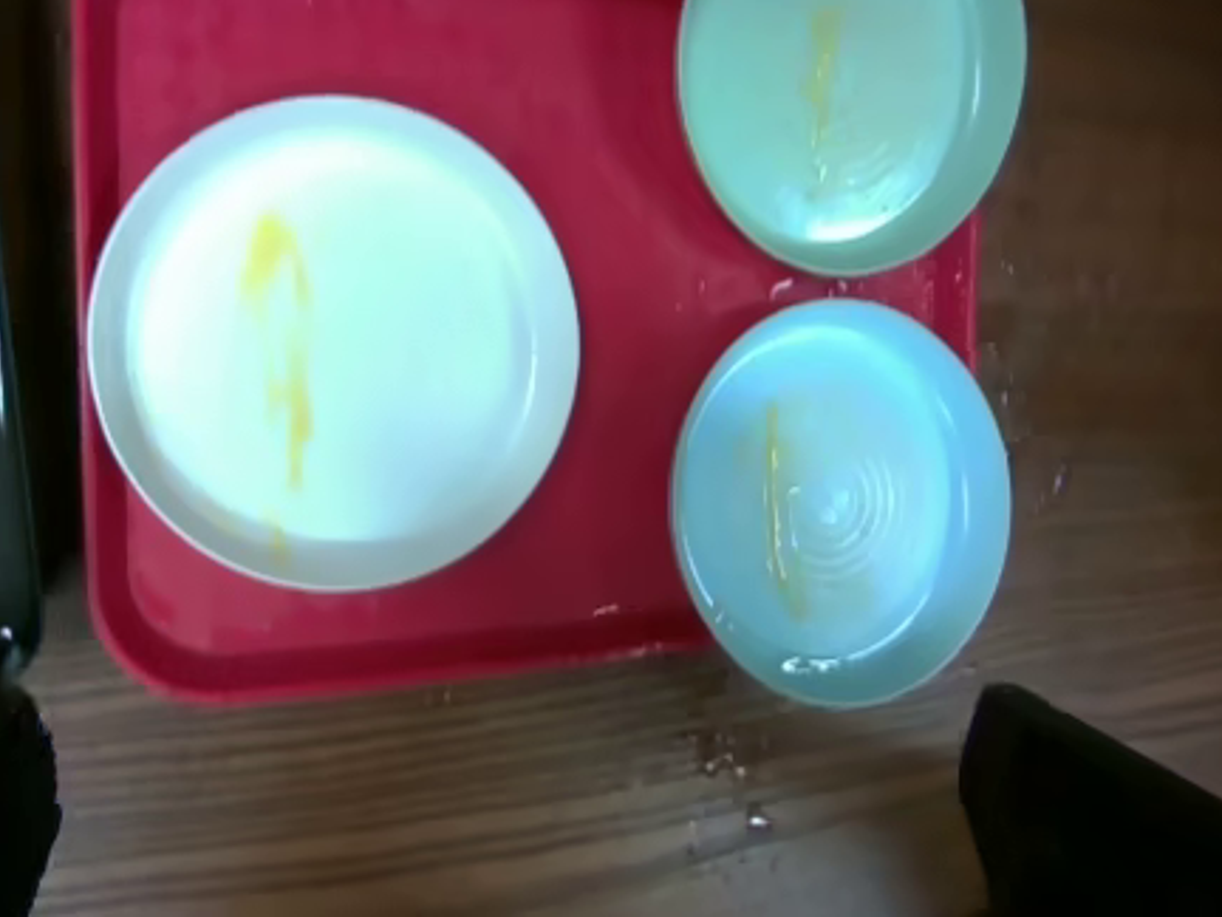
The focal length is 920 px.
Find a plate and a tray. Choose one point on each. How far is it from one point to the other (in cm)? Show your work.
Plate: pixel (332, 341), depth ≈ 36.1 cm
Tray: pixel (264, 1), depth ≈ 34.5 cm
Offset in the image plane ≈ 12.9 cm
Depth offset = 36.1 - 34.5 = 1.6 cm
Distance = sqrt(offset in the image plane^2 + depth offset^2) = sqrt(12.9^2 + 1.6^2) = 13.0 cm
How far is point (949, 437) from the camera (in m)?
0.455
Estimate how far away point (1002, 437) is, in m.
0.483
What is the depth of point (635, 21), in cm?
39.6
